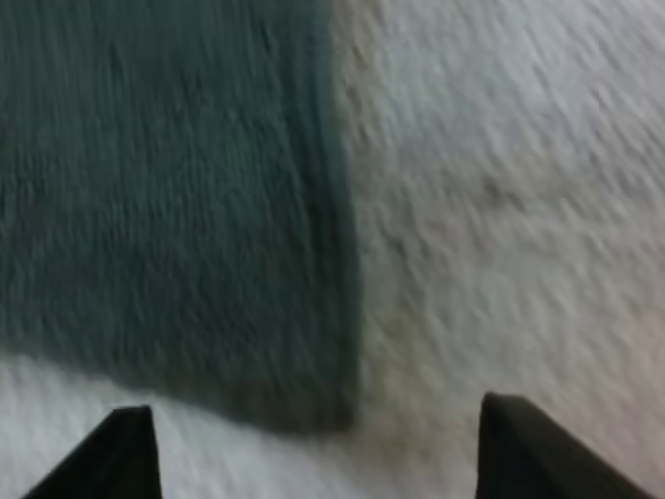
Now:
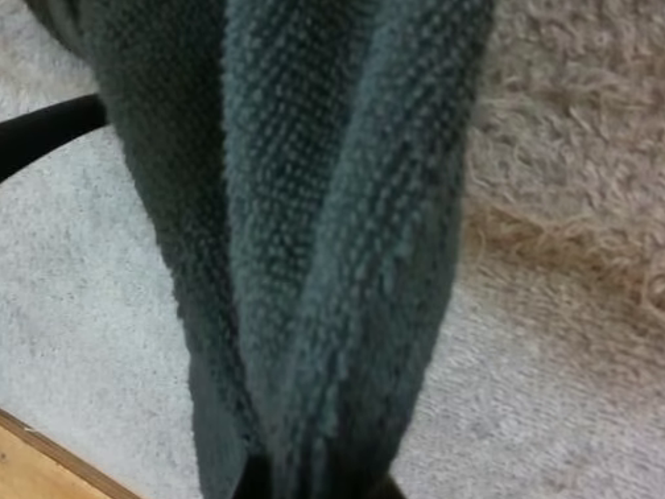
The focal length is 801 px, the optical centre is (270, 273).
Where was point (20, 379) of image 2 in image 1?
out of view
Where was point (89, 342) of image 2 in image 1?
out of view
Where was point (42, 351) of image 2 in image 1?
out of view
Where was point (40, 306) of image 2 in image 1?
out of view
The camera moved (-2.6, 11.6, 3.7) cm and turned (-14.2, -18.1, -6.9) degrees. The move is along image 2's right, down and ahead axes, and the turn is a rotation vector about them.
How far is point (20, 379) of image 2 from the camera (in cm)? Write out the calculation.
Same point in image 1: out of view, so can't triangulate
Depth by eye ≈ 30.4 cm
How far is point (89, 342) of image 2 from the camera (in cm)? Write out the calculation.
Same point in image 1: out of view, so can't triangulate
Depth by eye ≈ 27.7 cm
